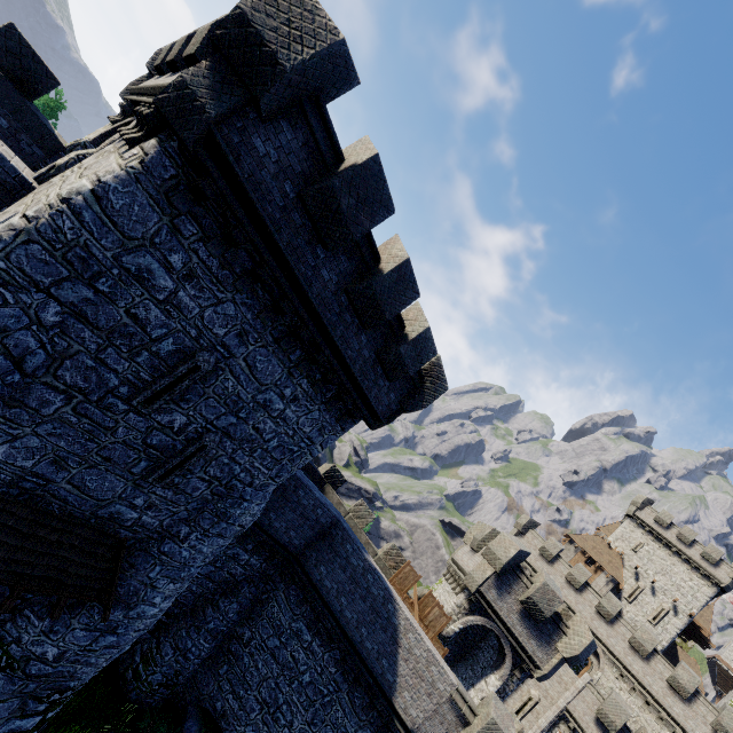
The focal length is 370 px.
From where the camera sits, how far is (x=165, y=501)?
34.4 ft

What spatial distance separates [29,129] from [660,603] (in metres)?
61.6

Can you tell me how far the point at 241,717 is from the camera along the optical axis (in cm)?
1580

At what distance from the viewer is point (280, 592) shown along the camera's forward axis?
17078 millimetres

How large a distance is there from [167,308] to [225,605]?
14.7 m

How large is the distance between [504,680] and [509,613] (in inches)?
126

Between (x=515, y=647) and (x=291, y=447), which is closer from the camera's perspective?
(x=291, y=447)

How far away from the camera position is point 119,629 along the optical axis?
10.9 m

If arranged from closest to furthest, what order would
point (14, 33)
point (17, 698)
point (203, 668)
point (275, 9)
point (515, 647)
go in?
point (275, 9) → point (14, 33) → point (17, 698) → point (203, 668) → point (515, 647)

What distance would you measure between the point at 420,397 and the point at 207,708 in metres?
16.5

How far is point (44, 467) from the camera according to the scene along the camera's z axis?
820 cm

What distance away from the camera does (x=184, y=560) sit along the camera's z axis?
37.4 feet

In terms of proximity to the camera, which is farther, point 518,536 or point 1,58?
point 518,536

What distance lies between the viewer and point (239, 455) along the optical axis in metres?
11.1

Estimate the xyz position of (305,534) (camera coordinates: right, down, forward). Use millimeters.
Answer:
(-2803, 7676, 16766)

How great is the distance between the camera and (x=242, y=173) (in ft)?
22.4

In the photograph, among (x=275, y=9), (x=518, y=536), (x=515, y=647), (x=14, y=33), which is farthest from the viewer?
(x=518, y=536)

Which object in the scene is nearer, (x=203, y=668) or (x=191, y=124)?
(x=191, y=124)

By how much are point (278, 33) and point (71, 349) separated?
22.5ft

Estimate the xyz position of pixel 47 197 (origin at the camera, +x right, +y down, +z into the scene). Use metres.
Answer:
(-5.69, -3.01, 6.54)

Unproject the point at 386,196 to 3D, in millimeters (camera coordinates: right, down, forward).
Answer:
(440, -3734, 8047)

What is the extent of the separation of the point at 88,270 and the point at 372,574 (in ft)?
52.5

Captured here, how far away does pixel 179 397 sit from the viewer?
905cm
